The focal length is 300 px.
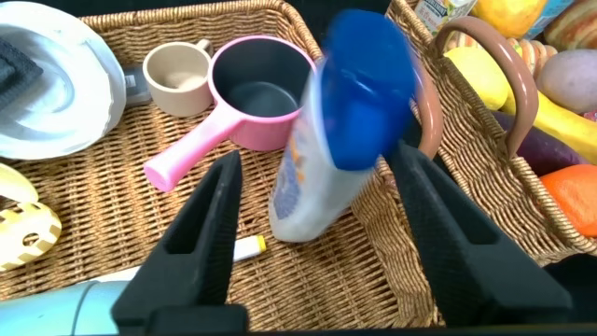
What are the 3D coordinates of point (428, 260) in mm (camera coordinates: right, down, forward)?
(44, 30, 96)

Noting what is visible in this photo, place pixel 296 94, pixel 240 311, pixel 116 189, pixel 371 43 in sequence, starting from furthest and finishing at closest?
pixel 296 94, pixel 116 189, pixel 371 43, pixel 240 311

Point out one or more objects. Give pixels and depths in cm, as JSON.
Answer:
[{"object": "small beige cup", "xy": [177, 76], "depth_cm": 27.5}, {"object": "pink saucepan", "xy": [252, 93], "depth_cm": 28.5}, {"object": "blue cap", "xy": [340, 140], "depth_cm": 10.6}, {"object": "yellow-tipped pen", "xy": [248, 247], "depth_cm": 22.1}]

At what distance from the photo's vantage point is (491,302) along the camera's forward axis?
0.218 ft

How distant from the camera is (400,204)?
0.659ft

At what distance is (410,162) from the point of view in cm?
10.7

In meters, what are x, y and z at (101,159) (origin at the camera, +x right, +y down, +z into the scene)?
(-0.159, -0.006, 0.248)

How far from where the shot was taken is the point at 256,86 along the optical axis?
11.37 inches

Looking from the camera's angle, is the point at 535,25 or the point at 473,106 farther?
the point at 535,25

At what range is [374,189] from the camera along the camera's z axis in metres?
0.22

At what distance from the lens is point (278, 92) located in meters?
0.29

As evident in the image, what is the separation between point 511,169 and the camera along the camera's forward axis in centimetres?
23.8

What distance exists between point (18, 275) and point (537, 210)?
14.73 inches

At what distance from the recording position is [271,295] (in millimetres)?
220

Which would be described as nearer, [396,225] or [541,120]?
[396,225]

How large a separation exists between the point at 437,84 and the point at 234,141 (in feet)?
0.65

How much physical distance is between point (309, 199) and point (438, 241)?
0.219 ft

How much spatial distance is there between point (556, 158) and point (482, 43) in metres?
0.15
